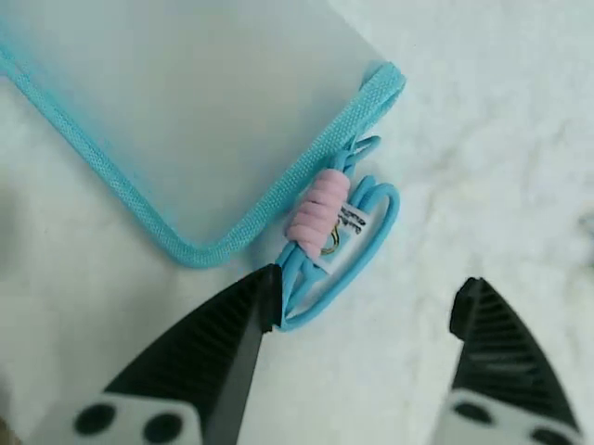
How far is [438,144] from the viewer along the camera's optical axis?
7.66 inches

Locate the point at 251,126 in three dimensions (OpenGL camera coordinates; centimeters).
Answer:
(-2.7, 4.7, -20.4)

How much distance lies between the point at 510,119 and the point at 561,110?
0.076ft

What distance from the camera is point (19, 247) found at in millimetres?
213

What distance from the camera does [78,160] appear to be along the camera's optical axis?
21.1 cm

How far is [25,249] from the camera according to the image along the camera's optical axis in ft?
0.70

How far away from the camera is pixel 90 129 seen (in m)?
0.21

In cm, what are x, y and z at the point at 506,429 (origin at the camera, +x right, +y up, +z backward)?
(3.4, -3.5, -7.1)

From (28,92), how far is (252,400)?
0.620 ft

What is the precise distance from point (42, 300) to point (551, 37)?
275 millimetres

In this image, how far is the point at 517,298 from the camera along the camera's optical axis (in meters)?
0.19

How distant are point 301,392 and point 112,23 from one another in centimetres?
20.4

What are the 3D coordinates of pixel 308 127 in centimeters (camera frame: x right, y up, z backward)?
(0.1, 4.6, -20.1)

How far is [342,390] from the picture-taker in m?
0.19

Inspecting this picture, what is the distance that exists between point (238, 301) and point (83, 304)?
0.13 metres

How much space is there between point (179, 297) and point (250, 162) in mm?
74

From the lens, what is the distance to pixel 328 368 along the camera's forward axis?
7.66 inches

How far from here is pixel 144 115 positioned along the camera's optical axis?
0.21 meters
